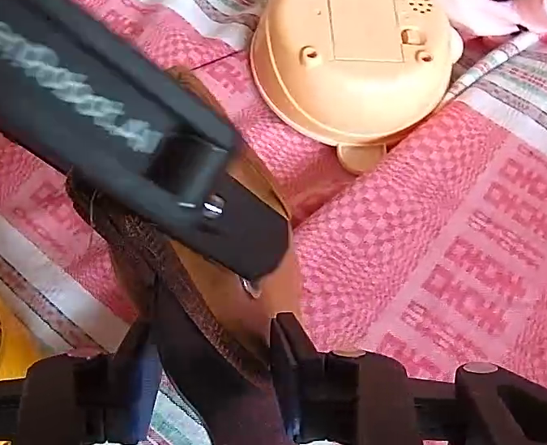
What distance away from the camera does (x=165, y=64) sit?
0.316 metres

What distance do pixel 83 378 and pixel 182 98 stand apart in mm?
48

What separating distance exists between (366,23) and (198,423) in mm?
196

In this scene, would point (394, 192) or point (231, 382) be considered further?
point (394, 192)

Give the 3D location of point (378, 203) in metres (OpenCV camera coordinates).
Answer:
(0.046, -0.008, 0.264)

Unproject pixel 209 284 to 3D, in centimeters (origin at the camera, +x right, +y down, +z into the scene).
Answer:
(-1.4, 1.4, 13.6)

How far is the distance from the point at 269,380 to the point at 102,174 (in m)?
0.074

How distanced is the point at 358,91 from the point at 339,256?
0.078 m

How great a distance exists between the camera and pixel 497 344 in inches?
8.94

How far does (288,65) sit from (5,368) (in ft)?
0.599

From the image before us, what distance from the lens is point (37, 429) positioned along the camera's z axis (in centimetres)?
7.1

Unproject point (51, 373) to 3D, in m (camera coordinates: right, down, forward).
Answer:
(-0.034, 0.024, 0.088)

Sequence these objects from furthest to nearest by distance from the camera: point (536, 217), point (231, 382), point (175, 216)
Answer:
1. point (536, 217)
2. point (231, 382)
3. point (175, 216)

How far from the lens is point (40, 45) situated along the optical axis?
2.65 inches

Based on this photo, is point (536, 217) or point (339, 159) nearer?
point (536, 217)

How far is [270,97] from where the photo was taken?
30.2 cm

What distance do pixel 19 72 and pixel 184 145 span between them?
0.024m

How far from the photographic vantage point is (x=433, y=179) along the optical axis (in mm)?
271

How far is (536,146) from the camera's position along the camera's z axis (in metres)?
0.282

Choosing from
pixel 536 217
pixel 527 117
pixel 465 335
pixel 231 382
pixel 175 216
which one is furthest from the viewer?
pixel 527 117

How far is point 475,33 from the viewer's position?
30.9 centimetres

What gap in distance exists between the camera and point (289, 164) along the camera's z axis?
30.3 centimetres
